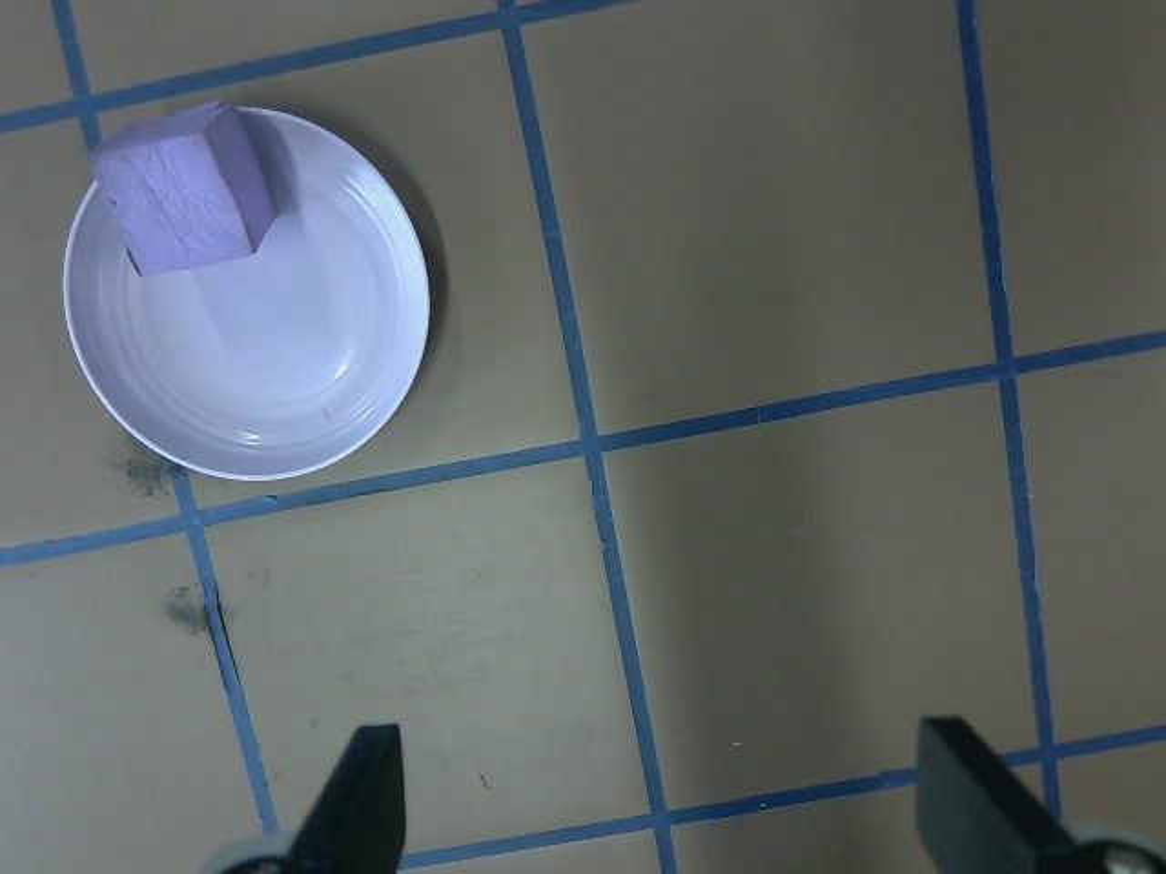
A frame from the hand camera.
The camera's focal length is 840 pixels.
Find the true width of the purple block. about 7.4 cm
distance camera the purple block about 40.0 cm
